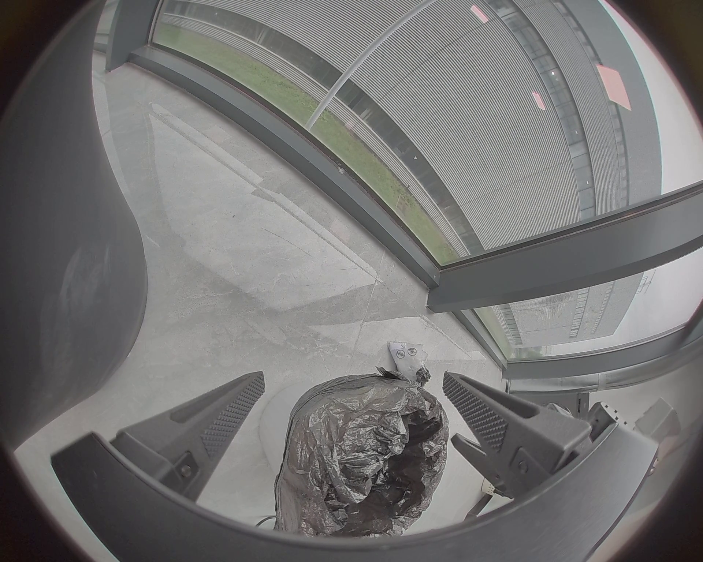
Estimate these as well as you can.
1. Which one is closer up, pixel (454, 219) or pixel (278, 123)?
Looks like pixel (278, 123).
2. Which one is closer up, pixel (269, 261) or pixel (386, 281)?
Looks like pixel (269, 261).
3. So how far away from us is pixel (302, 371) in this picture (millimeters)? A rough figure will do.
It's about 348 mm away.
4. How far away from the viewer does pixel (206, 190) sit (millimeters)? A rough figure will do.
Close to 292 mm.
